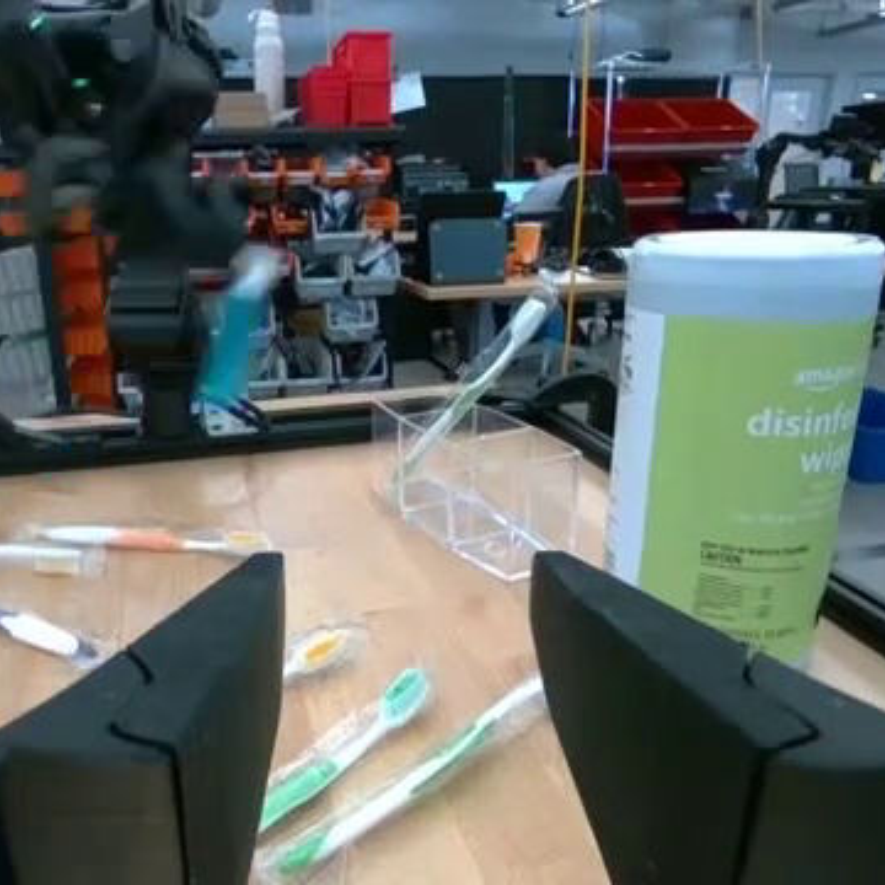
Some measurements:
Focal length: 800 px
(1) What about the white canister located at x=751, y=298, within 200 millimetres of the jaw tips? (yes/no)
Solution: no
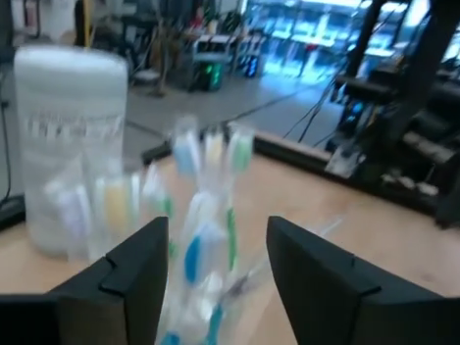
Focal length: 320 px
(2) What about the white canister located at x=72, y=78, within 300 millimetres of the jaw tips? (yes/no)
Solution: yes
